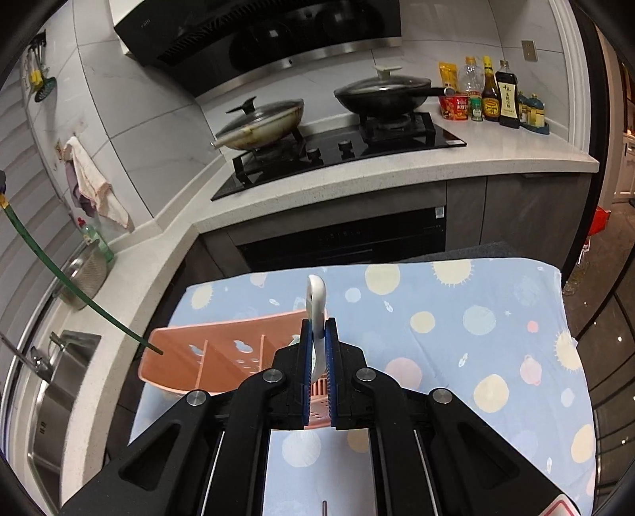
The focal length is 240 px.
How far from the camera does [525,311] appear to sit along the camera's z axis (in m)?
0.248

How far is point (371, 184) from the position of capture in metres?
0.521

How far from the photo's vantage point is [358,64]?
2.413 ft

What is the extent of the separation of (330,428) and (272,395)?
21.7cm

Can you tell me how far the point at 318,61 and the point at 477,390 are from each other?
3.673ft

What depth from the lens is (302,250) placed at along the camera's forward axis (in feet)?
2.256

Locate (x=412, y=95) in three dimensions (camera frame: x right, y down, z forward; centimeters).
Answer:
(24.2, -44.5, 49.2)

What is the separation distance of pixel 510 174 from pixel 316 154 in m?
0.531

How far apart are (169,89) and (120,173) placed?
0.453 m

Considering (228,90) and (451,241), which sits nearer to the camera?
(451,241)

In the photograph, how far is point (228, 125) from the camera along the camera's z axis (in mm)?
690

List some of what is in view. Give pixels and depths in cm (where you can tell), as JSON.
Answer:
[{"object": "white ceramic spoon", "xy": [316, 302]}, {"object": "tablecloth", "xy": [457, 318], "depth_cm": 28.3}]

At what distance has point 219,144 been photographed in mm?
657

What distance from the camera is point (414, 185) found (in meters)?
0.523

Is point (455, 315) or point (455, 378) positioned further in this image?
point (455, 315)

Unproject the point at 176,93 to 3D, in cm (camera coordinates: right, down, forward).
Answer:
(-58.4, -71.1, 69.6)

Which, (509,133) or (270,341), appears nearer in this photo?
(270,341)

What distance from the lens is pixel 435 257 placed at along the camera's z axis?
35.5 cm
